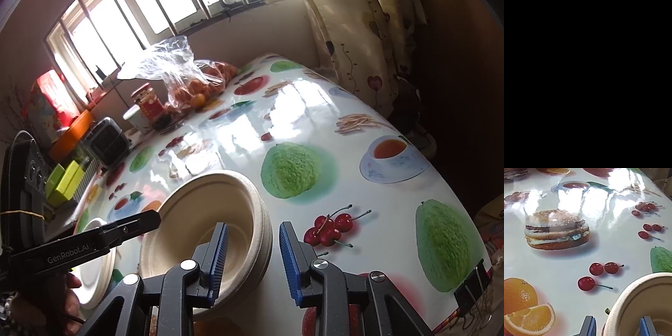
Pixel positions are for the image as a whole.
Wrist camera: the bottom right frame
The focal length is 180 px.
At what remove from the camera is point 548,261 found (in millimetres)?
212

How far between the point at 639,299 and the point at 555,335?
3.54 inches

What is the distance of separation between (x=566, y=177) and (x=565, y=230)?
0.550ft

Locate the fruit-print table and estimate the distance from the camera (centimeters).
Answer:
(560, 199), 29.7 centimeters

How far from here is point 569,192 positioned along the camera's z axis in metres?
0.317

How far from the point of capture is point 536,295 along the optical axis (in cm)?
18.1

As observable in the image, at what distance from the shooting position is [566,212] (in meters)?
0.279

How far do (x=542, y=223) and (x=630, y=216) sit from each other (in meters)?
0.155

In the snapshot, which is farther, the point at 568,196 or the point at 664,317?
the point at 568,196

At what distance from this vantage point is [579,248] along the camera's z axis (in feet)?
0.771

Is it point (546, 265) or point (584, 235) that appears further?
point (584, 235)

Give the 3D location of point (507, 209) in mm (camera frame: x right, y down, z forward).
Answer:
(-131, -70, 256)

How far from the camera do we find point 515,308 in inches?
6.56

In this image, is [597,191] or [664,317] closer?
[664,317]

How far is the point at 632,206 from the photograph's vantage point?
0.330 meters

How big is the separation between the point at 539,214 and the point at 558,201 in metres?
0.046

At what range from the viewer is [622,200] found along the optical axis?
0.337 meters

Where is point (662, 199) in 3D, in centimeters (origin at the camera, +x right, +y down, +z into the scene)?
(16.7, -12.8, 36.9)
